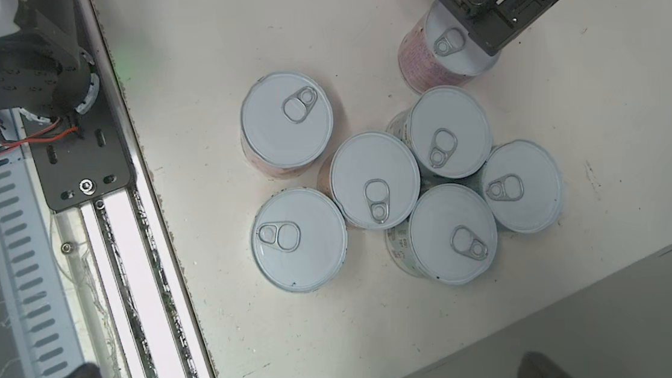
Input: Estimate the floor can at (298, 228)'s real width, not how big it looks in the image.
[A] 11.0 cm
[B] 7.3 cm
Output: B
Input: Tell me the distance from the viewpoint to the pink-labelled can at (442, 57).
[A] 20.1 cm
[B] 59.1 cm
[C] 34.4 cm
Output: C
